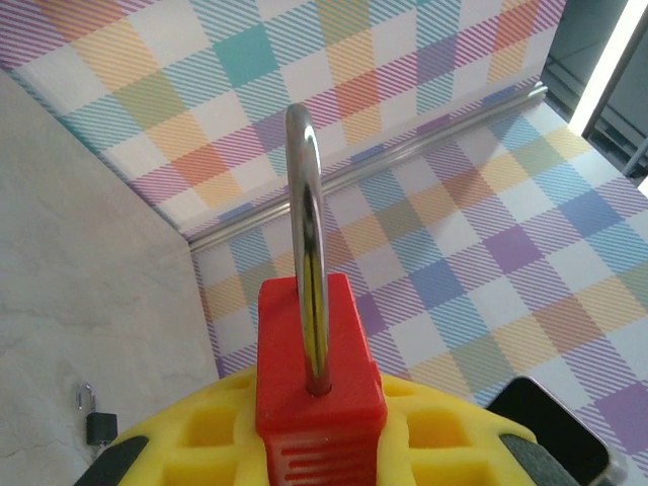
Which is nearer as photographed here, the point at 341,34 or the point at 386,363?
the point at 341,34

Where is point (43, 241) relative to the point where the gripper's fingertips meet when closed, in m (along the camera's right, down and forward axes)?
(-0.309, -0.038, 0.348)

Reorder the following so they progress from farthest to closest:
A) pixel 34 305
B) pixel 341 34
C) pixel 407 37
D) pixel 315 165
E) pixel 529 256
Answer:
pixel 529 256, pixel 407 37, pixel 341 34, pixel 34 305, pixel 315 165

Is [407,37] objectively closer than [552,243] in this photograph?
Yes

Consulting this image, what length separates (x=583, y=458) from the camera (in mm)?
139

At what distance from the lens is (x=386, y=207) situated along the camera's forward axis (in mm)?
943

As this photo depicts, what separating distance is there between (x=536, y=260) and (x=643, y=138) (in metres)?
2.447

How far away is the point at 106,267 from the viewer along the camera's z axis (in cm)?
54.5

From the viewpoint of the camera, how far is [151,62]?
603mm

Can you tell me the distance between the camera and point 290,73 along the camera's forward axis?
0.710m

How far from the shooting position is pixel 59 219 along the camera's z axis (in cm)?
48.7

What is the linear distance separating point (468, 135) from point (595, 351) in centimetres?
55.4

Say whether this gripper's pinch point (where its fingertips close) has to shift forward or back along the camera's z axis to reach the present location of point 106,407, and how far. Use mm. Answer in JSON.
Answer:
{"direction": "forward", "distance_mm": 332}

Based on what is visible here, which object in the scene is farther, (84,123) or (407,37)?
(407,37)

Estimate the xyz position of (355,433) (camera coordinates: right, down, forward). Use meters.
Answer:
(0.007, 0.033, 0.068)

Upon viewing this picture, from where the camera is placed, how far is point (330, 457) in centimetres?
7.1

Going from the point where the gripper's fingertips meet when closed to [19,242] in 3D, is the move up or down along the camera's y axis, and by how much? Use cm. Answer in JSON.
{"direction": "up", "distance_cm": 3.7}

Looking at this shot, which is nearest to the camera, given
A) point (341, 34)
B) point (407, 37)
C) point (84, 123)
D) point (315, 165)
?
point (315, 165)

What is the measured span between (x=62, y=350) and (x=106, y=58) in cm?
42.1

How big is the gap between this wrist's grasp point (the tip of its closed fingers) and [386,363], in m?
0.733

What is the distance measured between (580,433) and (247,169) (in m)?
0.803

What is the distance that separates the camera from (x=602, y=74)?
6.871 feet

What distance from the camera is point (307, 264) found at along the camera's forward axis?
0.210 ft

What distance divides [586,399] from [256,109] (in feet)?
2.582

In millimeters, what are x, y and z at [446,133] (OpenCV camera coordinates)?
(312, -272, 968)

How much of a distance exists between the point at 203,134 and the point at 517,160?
704mm

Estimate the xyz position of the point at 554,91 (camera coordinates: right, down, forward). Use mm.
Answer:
(1871, -1210, 3118)
